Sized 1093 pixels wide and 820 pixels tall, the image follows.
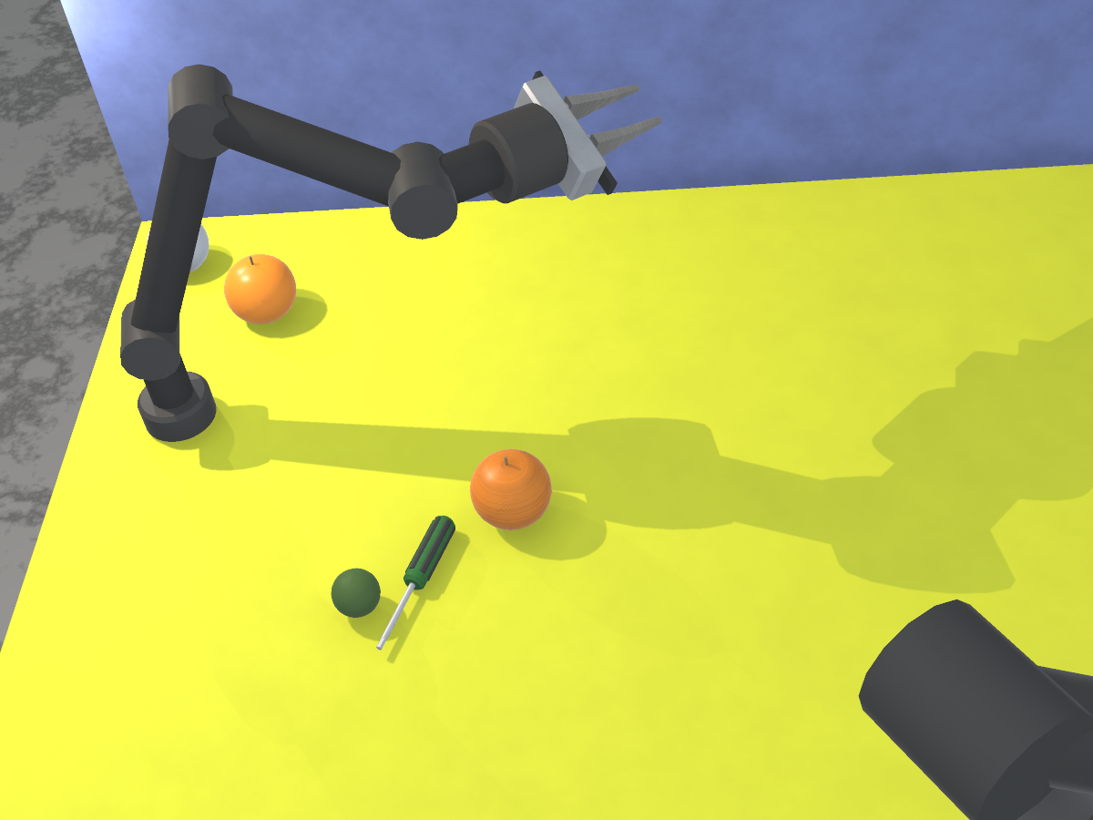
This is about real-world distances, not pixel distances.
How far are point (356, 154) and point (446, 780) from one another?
1.673 feet

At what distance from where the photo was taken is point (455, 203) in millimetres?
1215

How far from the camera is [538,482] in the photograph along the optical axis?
1.332 metres

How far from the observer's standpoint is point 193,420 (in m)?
1.472

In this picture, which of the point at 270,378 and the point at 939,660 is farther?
the point at 270,378

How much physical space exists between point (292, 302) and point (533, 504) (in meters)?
0.409

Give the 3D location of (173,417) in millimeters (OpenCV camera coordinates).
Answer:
(-363, 8, 1463)

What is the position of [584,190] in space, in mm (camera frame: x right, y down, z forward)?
(33, -189, 1295)

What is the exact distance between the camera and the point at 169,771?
1227 mm

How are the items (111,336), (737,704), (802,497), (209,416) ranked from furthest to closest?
(111,336) > (209,416) > (802,497) > (737,704)

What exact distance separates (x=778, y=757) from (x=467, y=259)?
2.252 feet

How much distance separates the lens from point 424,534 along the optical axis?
1375 millimetres

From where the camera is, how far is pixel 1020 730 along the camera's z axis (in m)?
0.699

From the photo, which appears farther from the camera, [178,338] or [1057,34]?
[1057,34]

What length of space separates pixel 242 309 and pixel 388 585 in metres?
0.382

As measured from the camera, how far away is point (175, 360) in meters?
1.416

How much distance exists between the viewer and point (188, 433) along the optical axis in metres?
1.479
